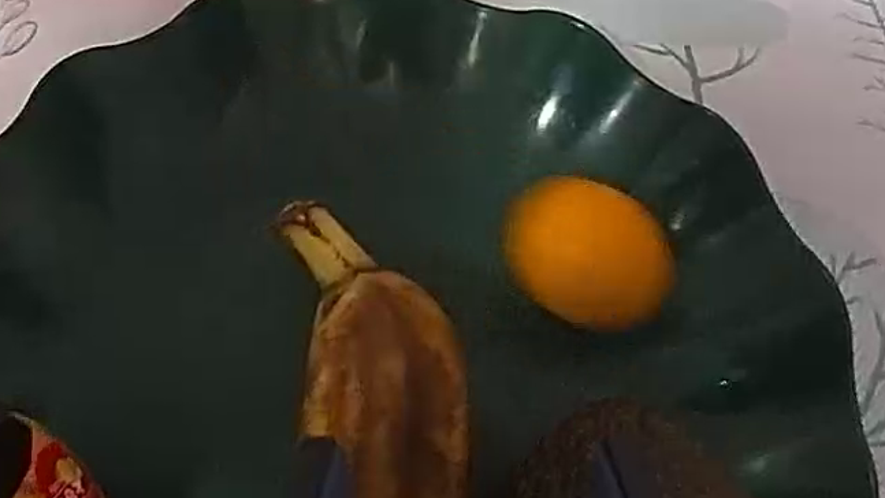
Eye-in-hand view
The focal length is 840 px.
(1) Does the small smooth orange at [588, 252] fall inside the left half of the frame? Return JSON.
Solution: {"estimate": "no"}
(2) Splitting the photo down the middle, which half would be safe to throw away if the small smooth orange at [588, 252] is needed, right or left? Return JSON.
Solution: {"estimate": "left"}
